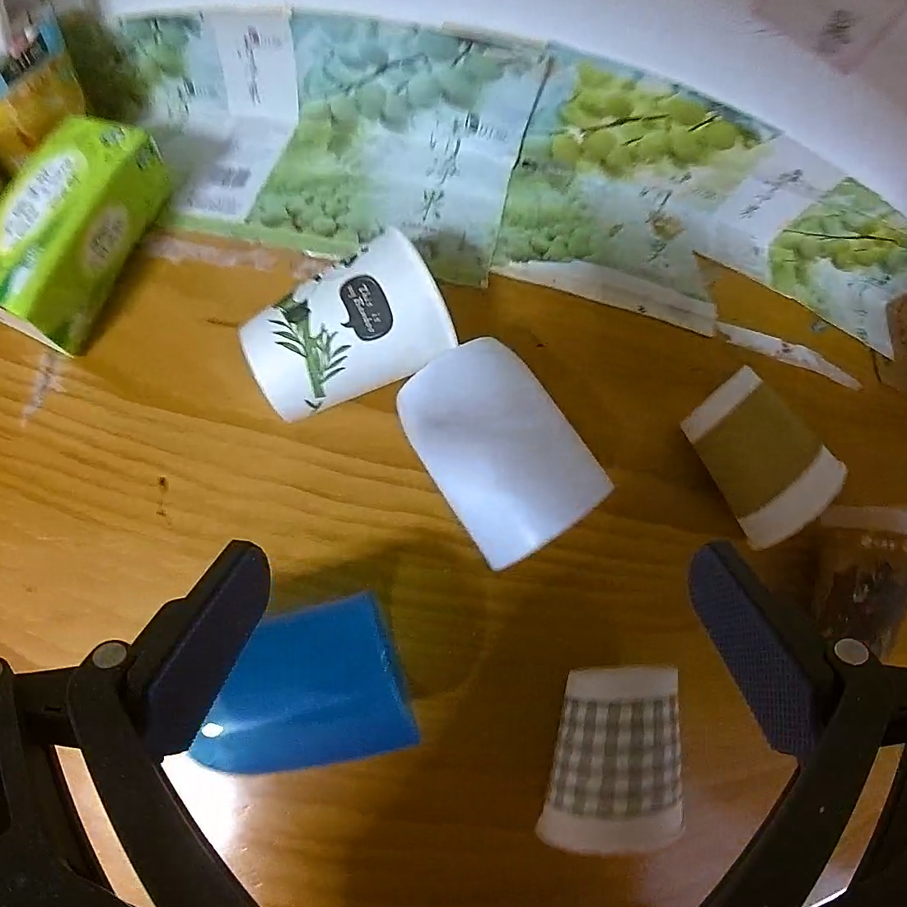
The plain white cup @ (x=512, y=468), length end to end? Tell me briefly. around 3.5 inches
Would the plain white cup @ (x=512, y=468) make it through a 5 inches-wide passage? yes
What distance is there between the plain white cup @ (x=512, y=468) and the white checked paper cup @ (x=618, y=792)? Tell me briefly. Around 5.8 inches.
